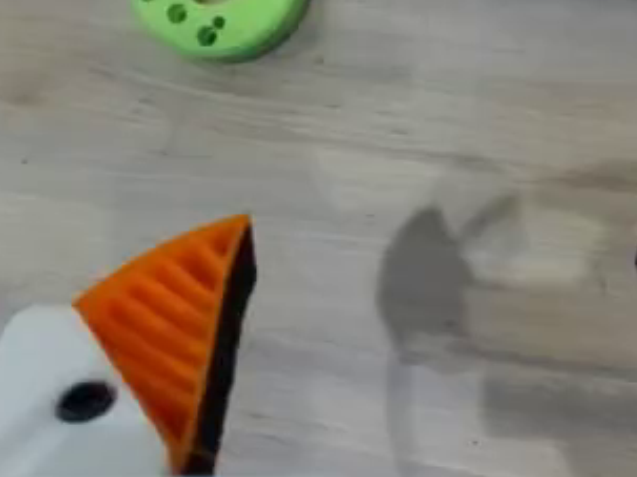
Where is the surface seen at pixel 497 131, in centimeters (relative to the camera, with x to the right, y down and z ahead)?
(8.6, -5.2, 36.3)

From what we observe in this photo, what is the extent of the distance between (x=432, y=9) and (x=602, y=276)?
0.506ft

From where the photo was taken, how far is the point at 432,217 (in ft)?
1.23

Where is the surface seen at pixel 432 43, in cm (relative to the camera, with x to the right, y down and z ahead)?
(5.6, -9.6, 37.0)

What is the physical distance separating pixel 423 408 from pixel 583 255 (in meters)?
0.11

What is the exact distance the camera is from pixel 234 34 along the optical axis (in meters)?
0.38

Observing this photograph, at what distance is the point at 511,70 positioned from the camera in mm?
360

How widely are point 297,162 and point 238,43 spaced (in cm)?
6.5

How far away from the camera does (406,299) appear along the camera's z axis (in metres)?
0.38

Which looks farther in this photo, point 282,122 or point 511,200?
point 282,122

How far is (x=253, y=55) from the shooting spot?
38.9cm

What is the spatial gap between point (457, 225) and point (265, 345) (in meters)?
0.11

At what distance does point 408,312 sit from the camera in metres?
0.38

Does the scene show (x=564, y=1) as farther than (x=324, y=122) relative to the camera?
No

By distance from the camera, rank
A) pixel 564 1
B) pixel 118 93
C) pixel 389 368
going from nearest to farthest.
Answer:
pixel 564 1 → pixel 389 368 → pixel 118 93

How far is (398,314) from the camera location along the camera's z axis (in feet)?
1.25

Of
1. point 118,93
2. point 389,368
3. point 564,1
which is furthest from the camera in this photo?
point 118,93

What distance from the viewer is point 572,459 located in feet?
1.18

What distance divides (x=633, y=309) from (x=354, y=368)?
139mm

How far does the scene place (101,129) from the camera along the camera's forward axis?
0.42 meters

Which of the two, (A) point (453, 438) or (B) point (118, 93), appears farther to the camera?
(B) point (118, 93)

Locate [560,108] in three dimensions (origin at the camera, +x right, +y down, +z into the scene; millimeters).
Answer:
(116, -63, 355)

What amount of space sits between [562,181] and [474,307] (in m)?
0.07
